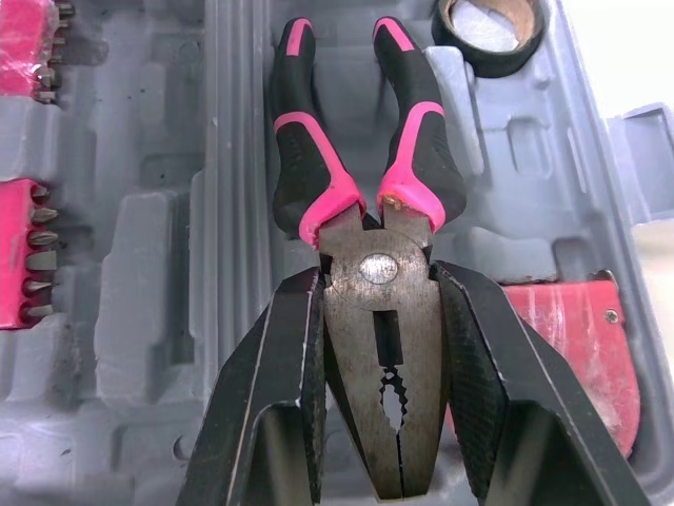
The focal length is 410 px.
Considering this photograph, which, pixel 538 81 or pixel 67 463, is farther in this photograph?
pixel 538 81

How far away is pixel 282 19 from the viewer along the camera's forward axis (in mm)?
160

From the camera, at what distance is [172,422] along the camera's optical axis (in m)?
0.13

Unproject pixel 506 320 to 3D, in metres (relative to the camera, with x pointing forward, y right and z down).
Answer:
(0.069, 0.028, 0.011)

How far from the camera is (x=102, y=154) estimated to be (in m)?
0.15

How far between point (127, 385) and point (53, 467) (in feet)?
0.12

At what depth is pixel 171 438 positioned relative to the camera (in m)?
0.13

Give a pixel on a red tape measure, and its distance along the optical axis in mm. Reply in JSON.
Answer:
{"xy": [569, 336], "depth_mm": 123}

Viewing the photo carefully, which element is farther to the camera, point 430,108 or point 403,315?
point 430,108

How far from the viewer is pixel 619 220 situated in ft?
0.45

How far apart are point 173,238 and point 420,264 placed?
8.5 centimetres

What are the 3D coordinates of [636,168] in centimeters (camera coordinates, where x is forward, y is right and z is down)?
(14.4, 10.4, -2.9)

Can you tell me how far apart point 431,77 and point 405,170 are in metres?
0.04

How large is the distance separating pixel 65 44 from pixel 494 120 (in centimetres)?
16.3

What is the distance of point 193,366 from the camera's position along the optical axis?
5.06 inches

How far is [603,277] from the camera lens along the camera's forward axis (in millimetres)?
134

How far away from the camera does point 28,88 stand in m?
0.14

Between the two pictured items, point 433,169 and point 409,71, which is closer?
point 433,169
